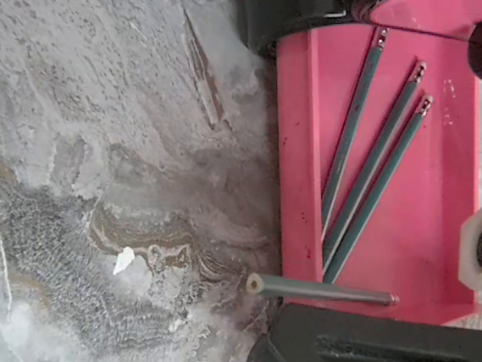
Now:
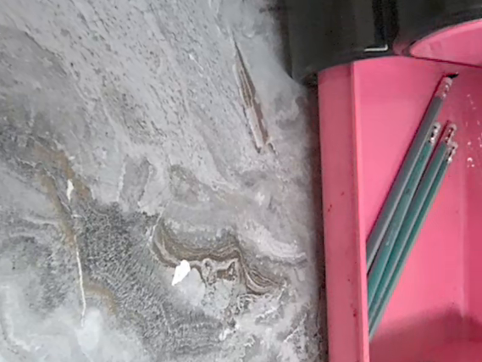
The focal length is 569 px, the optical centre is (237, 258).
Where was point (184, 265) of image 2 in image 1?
[127, 253]
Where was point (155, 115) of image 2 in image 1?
[91, 89]
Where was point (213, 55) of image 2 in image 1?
[158, 23]
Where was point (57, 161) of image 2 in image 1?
out of view
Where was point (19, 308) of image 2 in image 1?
out of view
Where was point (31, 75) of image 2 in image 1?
out of view
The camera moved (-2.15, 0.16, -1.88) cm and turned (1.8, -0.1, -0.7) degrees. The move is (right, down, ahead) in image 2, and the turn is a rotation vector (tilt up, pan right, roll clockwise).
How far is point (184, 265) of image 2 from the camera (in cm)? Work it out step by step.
Same point in image 1: (127, 253)
Lens distortion: small
Corrected for the turn = (127, 253) rotated by (-1.8, 0.1, 0.7) degrees = (128, 270)
Parallax in x = 128 − 184 = -56 px
Pixels from centre = 128 − 237 = -109 px
Depth = (focal length × move right − pixels from centre × move ahead) ÷ parallax = (569 × (-2.15) − (-109) × (-1.88)) ÷ (-56) = (-1223.35 − 204.92) ÷ (-56) = -1428.27 ÷ (-56) = 25.5 cm
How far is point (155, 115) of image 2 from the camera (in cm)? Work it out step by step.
Same point in image 1: (91, 89)
Lens distortion: small, but non-square pixels can throw off triangulation
Estimated depth ≈ 24.9 cm
